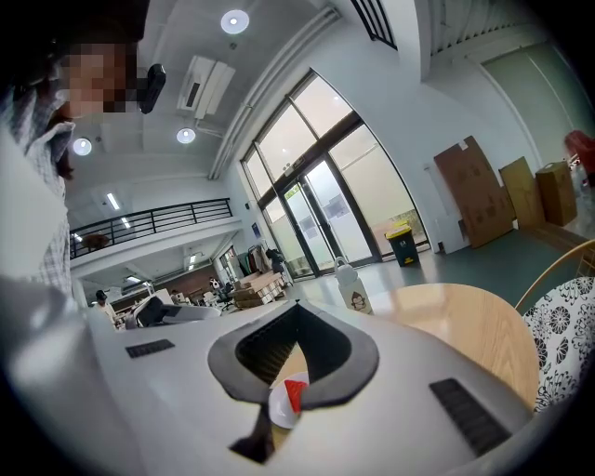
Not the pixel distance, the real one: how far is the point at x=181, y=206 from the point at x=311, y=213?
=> 3.84 metres
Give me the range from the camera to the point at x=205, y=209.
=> 4.03 metres
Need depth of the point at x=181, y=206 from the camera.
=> 3.51 metres
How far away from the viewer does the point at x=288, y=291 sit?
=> 3.31 metres
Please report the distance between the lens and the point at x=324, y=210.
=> 2.93 metres
